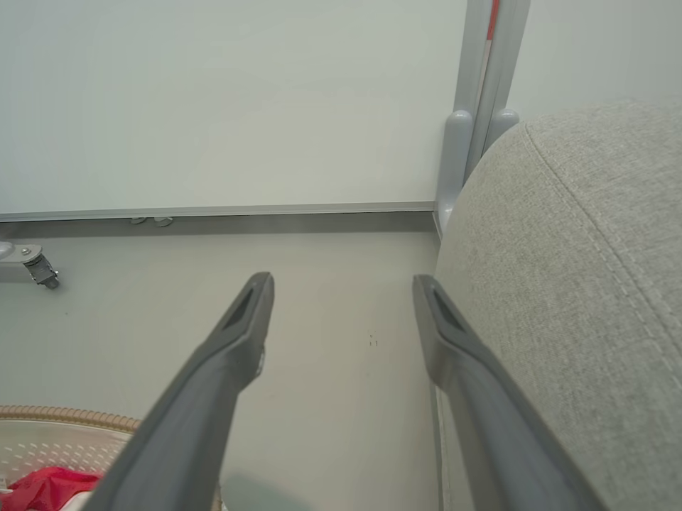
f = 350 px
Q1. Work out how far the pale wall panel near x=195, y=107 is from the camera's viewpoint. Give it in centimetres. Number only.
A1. 53.4

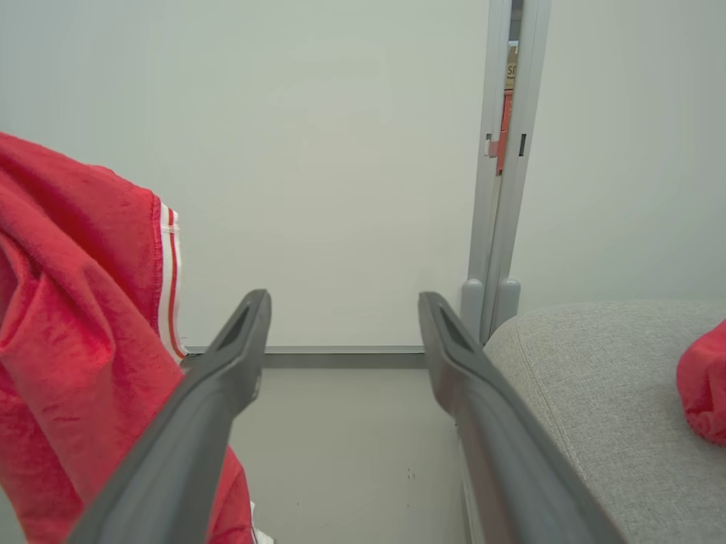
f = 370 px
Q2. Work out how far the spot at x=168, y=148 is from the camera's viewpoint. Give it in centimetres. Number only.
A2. 63.3

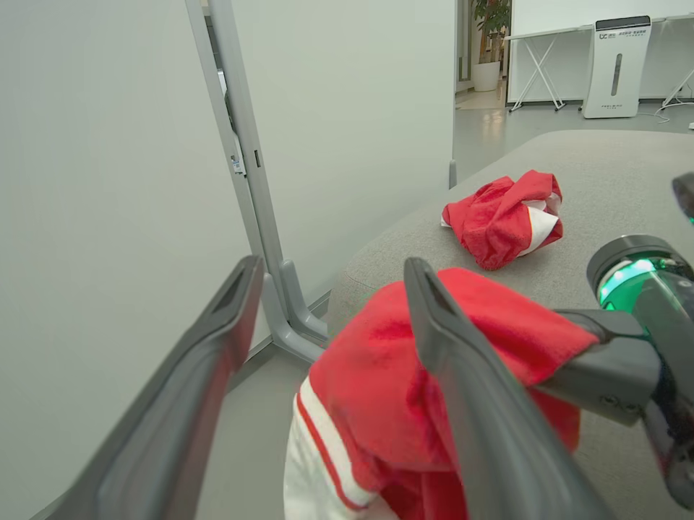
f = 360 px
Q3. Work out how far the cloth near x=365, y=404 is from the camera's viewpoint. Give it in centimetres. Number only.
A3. 13.4

